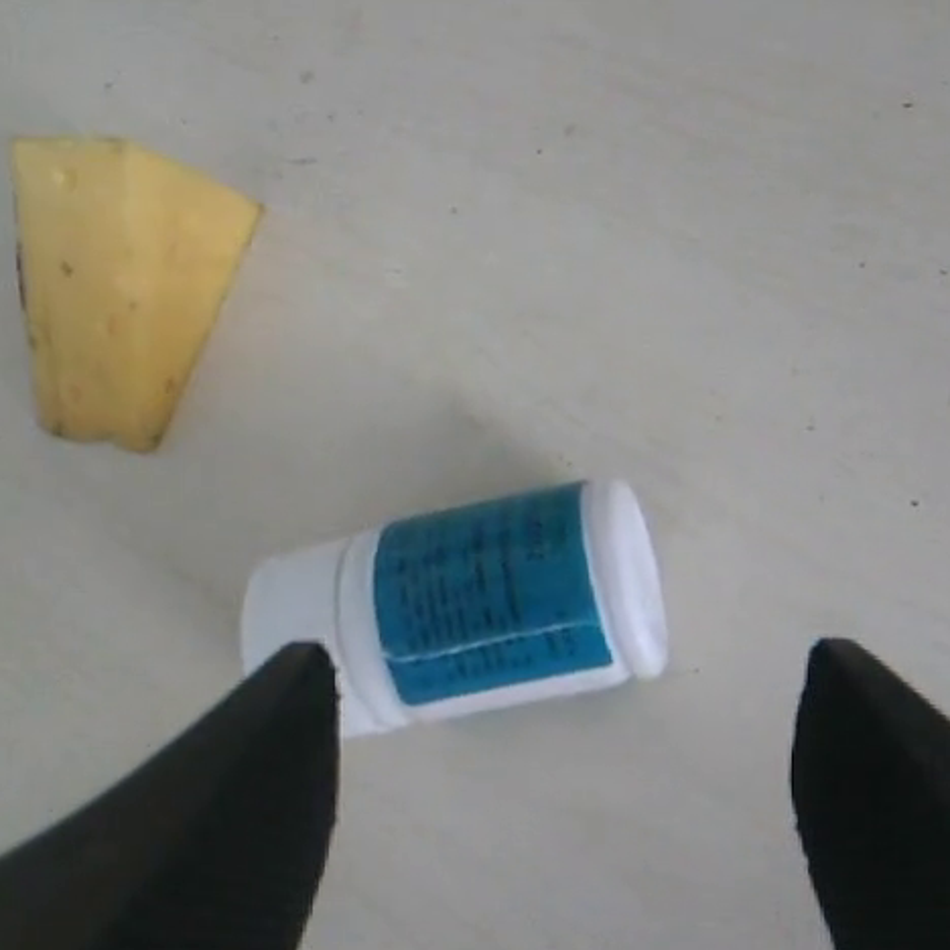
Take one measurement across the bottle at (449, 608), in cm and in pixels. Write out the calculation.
Real span ≈ 3.6 cm
Opposite edges: (430, 513), (470, 713)
Span in pixels = √((470 - 430)² + (713 - 513)²) = 204 px
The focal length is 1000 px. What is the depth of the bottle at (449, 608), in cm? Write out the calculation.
Depth = focal length × real span / span in pixels = 1000 × 3.6 / 204 = 17.6 cm
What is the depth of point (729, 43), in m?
0.25
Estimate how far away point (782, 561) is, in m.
0.20
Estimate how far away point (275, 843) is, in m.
0.10
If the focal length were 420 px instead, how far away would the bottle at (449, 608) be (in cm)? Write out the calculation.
Depth = focal length × real span / span in pixels = 420 × 3.6 / 204 = 7.4 cm
